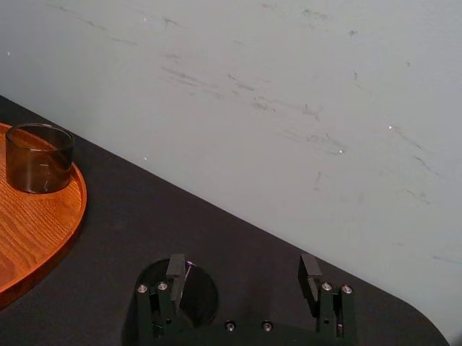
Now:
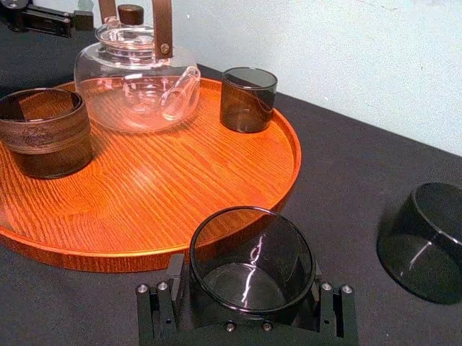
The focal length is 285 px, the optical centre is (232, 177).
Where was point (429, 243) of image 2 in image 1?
hidden
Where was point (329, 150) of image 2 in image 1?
[125, 214]
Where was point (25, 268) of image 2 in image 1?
out of view
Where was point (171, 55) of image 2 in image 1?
out of view
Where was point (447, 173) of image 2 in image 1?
[227, 237]
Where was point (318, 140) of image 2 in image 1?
[118, 204]
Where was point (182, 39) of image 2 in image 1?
[2, 75]
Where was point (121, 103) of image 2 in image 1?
out of view
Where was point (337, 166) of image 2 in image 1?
[125, 232]
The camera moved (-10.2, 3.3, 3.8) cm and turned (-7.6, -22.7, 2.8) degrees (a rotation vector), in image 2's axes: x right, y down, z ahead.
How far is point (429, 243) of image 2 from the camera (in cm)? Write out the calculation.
Same point in image 1: hidden, so can't triangulate
Estimated depth ~ 17.9 cm
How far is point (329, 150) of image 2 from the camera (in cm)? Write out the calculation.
Same point in image 1: (125, 214)
Lens distortion: small
Corrected for the turn = (125, 214) rotated by (7.6, 22.7, -2.8) degrees = (244, 177)
Disparity in x = 244 - 329 = -85 px
Pixels from centre = 244 - 232 = 12 px
Depth = (focal length * move right - pixels from centre * move ahead) / disparity = (285 * (-10.2) - 12 * 3.8) / (-85) = (-2907 - 45.6) / (-85) = -2952.6 / (-85) = 34.7 cm
